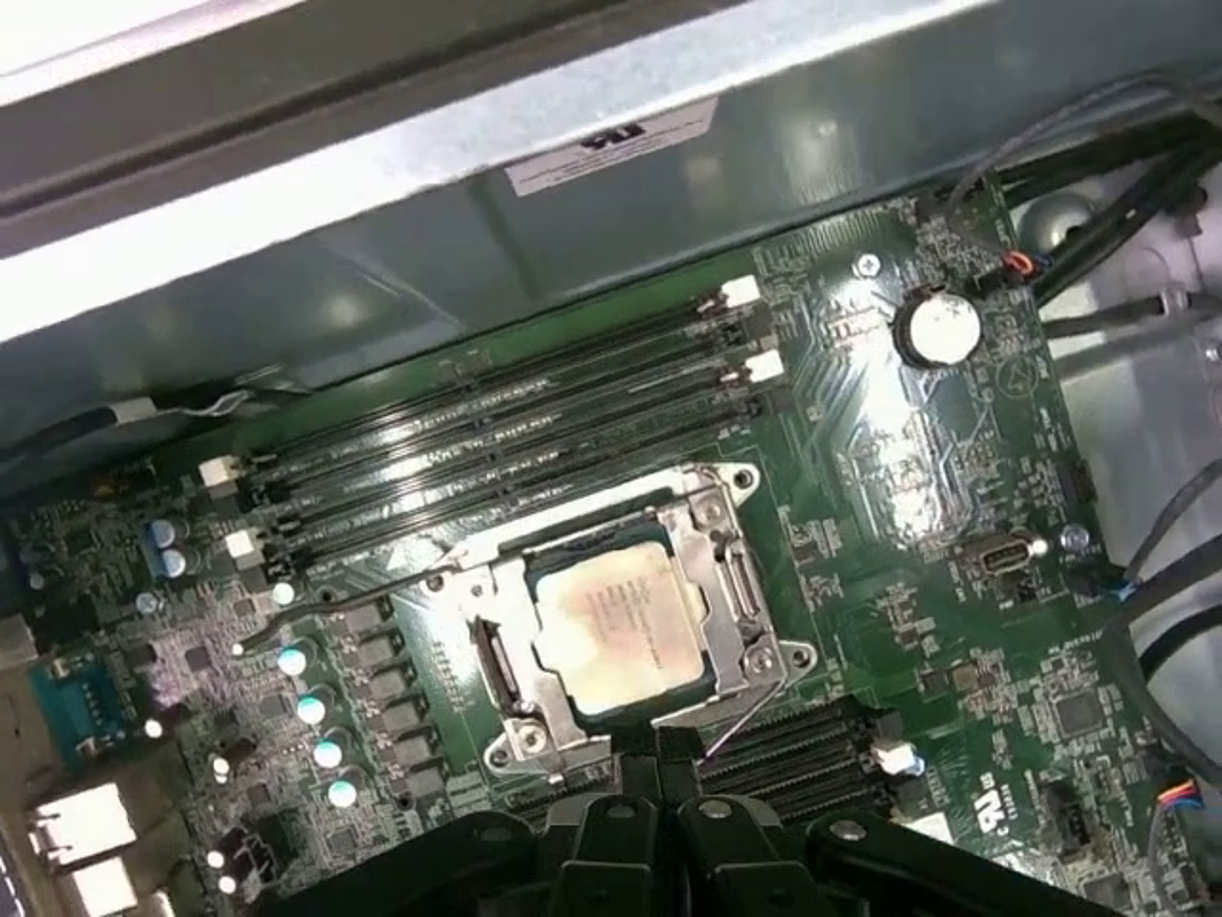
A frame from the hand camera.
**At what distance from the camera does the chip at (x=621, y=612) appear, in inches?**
8.5 inches

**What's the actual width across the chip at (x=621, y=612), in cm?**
4.8 centimeters

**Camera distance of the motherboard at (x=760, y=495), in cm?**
22.2 centimeters

